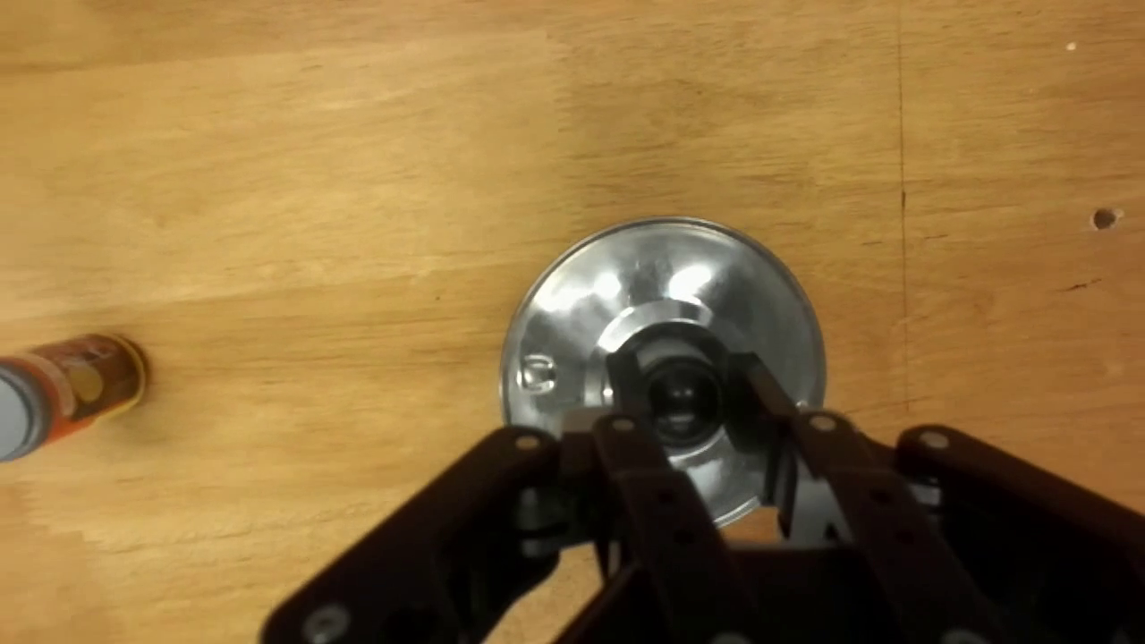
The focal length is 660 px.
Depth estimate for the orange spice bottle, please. Close to 18.2cm.
